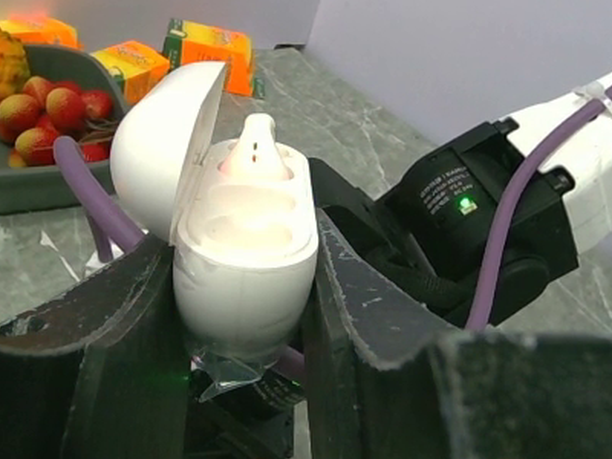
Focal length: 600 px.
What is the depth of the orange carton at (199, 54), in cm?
85.4
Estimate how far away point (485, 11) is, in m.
0.88
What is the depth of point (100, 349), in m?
0.06
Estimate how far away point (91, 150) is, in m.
0.59
